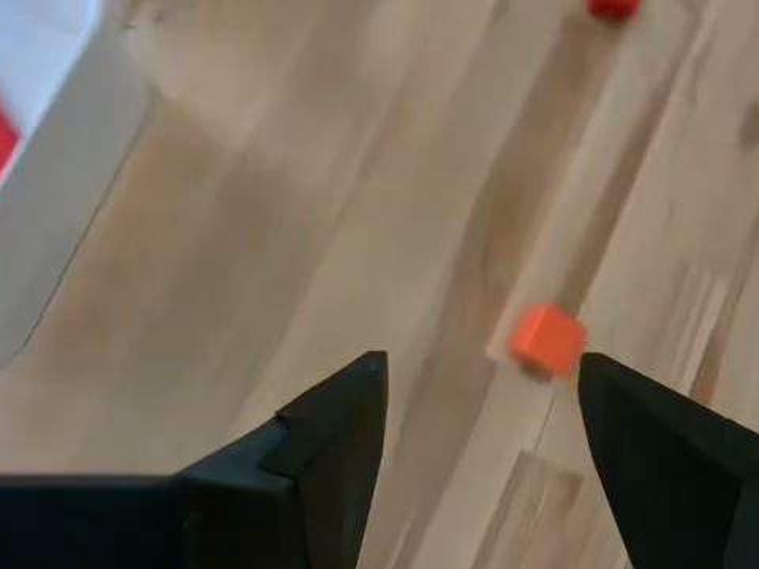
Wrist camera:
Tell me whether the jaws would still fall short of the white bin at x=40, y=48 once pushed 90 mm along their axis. yes
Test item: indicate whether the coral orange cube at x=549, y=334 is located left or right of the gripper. right
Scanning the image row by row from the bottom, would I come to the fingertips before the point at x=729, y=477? no
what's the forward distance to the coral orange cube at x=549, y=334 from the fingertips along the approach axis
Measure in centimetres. 16.3 cm
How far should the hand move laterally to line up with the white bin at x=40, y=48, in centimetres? left 23.2 cm
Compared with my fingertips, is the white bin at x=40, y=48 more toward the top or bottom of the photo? top
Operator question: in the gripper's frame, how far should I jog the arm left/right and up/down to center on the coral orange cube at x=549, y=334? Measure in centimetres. right 4.7 cm, down 6.5 cm
